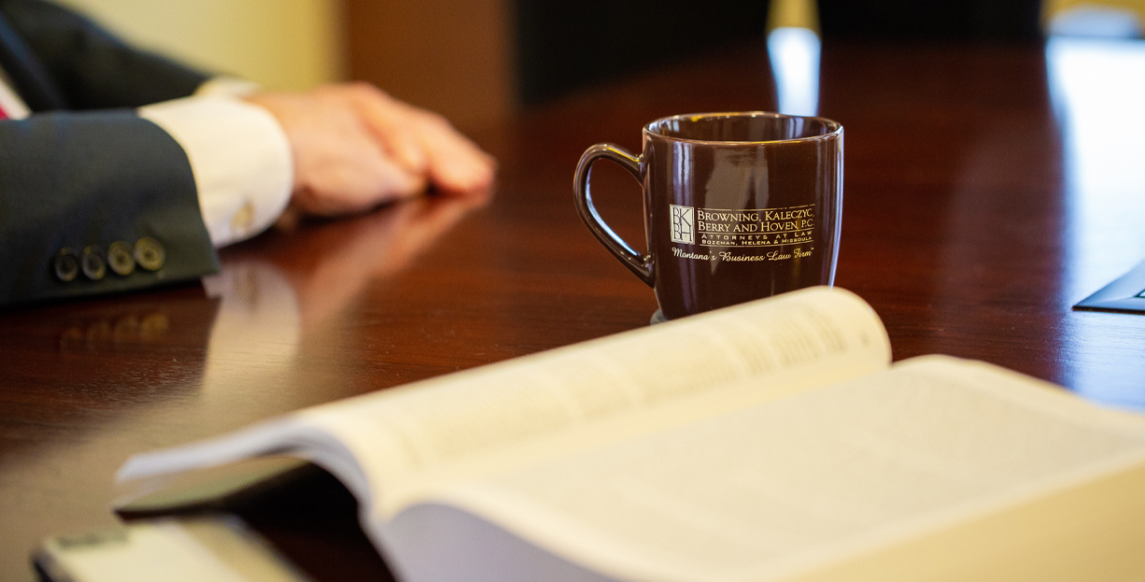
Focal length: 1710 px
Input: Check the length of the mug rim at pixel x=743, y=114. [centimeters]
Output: 8.5 centimetres
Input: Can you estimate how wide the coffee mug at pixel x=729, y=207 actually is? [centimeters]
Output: 11.0 centimetres
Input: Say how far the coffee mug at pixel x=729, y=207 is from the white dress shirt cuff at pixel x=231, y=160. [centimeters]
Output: 36.0 centimetres
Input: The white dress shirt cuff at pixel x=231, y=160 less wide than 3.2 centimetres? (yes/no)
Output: no
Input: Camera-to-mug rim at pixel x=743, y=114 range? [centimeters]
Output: 78.0 centimetres
